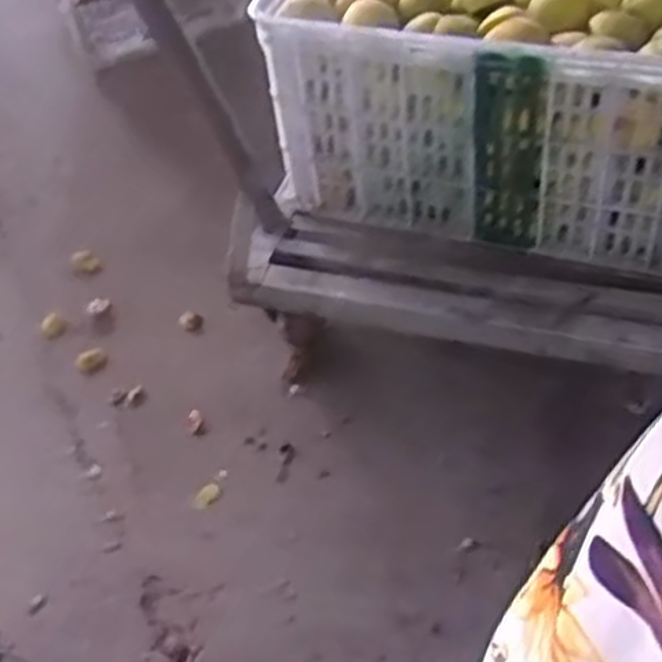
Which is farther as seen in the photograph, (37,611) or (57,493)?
(57,493)

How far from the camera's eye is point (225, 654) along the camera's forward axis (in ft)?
3.125

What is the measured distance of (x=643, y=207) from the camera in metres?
1.040

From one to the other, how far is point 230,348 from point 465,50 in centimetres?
54.8

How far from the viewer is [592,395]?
1.148 m

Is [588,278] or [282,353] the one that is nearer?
[588,278]

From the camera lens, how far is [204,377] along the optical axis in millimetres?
1267

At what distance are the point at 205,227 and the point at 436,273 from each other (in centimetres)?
45.1

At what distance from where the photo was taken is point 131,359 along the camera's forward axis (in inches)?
51.77

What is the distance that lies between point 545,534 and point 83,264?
0.840 meters

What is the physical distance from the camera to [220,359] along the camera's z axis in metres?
1.298

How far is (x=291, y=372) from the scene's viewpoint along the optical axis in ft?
4.235

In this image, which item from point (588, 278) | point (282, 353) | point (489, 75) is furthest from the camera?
point (282, 353)

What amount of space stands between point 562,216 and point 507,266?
3.61 inches

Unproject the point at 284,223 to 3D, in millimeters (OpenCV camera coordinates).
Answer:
(-59, -137, 1173)

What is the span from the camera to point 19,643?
0.983m

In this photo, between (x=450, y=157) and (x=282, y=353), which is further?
(x=282, y=353)

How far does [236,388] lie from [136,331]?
0.215 metres

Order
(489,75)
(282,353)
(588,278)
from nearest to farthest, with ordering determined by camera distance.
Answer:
1. (489,75)
2. (588,278)
3. (282,353)

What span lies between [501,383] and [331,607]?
0.371m

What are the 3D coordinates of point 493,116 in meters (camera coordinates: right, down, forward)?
(0.184, -0.244, 1.051)

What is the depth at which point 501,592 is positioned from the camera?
952 mm

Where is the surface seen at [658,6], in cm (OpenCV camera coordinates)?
(36.1, -35.8, 101.8)
